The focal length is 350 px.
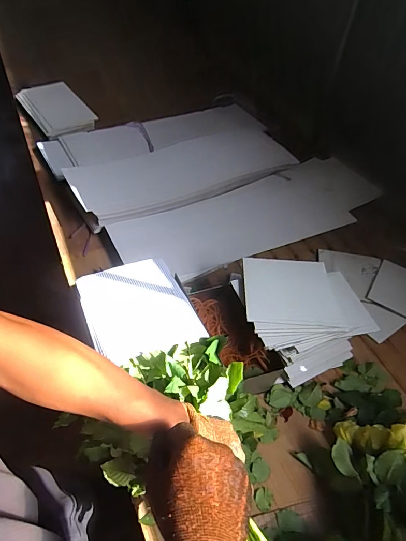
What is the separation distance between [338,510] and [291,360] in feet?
0.820

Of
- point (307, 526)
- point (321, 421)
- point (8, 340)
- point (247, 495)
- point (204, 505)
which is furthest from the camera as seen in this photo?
point (321, 421)

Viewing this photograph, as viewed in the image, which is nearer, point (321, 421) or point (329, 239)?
point (321, 421)

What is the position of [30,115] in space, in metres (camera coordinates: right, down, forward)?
(-0.637, -0.541, 1.362)

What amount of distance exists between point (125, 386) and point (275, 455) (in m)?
0.370

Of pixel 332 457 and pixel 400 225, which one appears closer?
pixel 332 457

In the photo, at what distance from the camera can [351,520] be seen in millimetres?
474

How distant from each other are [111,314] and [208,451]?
1.131 feet

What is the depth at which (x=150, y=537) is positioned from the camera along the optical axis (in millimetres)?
445

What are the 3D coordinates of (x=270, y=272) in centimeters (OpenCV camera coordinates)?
(12.7, 1.4, 71.2)

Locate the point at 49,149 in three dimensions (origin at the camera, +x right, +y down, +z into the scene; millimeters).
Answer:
(-485, -357, 1149)

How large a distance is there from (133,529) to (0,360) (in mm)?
518

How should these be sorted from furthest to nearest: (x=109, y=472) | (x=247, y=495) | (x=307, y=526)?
(x=307, y=526), (x=109, y=472), (x=247, y=495)

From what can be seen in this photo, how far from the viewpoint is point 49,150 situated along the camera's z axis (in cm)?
115.0

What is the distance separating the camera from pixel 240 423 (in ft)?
1.504

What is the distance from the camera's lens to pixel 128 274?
2.034ft

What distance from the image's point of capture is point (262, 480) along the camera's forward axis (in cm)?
52.4

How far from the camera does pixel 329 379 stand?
679 mm

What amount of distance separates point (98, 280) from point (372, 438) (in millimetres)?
530

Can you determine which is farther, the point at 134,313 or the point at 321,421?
the point at 321,421

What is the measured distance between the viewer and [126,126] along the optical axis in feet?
4.140

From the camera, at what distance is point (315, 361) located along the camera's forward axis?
661mm

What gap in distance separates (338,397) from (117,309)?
438mm
